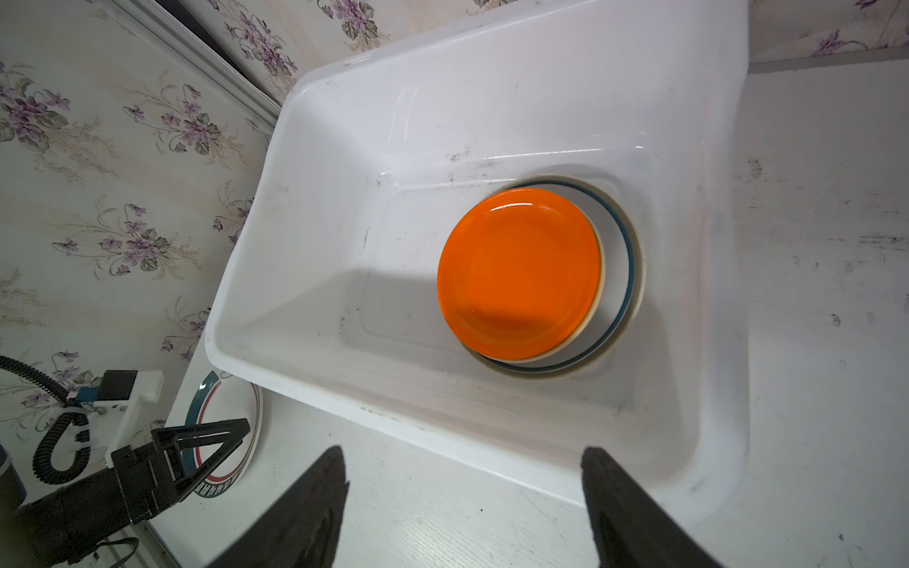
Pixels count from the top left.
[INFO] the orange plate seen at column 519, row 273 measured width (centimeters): 15.4
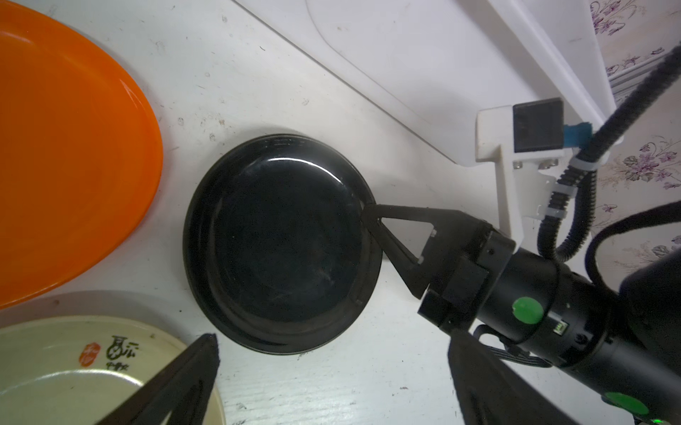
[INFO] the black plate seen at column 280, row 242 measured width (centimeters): 14.0
